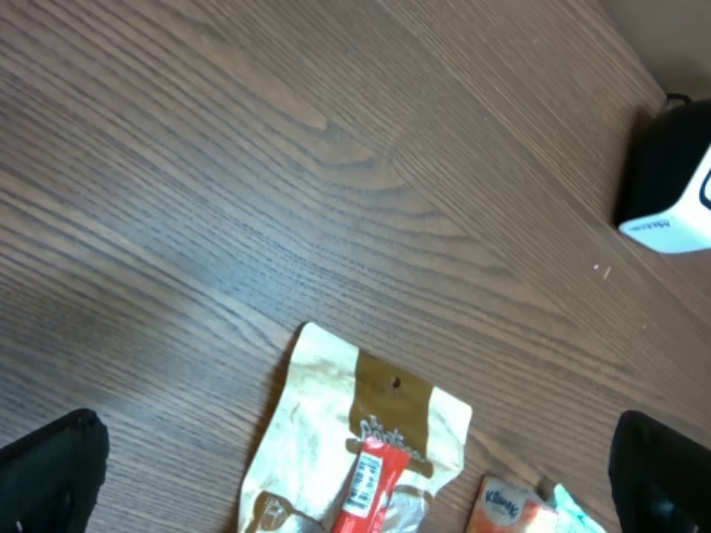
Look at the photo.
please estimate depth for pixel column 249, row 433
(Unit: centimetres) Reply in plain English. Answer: Pixel column 249, row 433 appears at a camera distance of 27 cm.
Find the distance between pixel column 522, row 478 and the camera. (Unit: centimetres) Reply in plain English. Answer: From the lens, pixel column 522, row 478 is about 38 cm away.
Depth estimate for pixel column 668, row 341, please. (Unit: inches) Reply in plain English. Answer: From the lens, pixel column 668, row 341 is about 19 in away.
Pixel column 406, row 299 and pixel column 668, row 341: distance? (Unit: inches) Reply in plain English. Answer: The vector from pixel column 406, row 299 to pixel column 668, row 341 has a length of 13 in.
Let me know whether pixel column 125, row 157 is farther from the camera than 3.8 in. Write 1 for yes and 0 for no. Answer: 1
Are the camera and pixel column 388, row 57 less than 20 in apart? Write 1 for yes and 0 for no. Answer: 1
